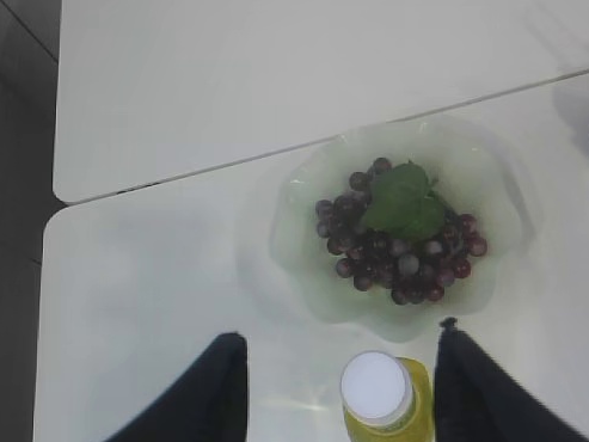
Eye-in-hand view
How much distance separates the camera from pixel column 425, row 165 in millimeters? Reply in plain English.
Estimated at 564 mm.
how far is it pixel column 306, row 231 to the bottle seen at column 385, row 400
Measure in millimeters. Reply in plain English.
It's about 269 mm.
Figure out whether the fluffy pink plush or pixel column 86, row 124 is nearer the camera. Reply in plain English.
I can't see the fluffy pink plush here.
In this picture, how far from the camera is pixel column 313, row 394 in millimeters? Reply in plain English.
It's 542 mm away.
